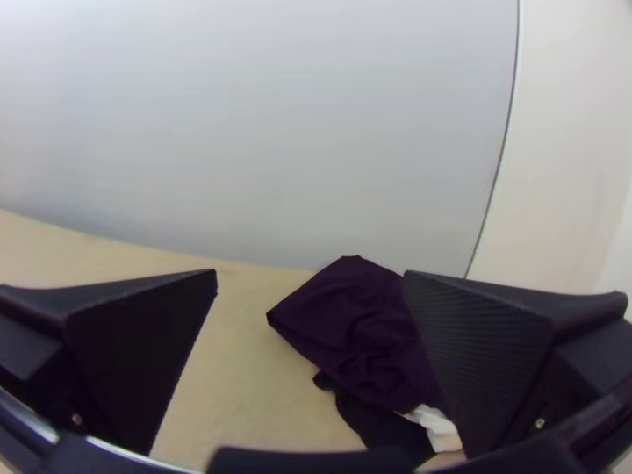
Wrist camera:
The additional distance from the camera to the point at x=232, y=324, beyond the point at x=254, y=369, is 6.7cm.
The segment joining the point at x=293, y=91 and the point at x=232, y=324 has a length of 41.8cm.
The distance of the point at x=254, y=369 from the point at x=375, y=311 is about 16.0cm.
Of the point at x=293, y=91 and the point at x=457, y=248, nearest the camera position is the point at x=293, y=91.
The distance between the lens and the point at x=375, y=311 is 34.5cm.
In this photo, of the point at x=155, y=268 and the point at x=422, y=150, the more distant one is the point at x=422, y=150.
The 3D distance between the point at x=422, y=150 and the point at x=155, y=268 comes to 58.0cm.
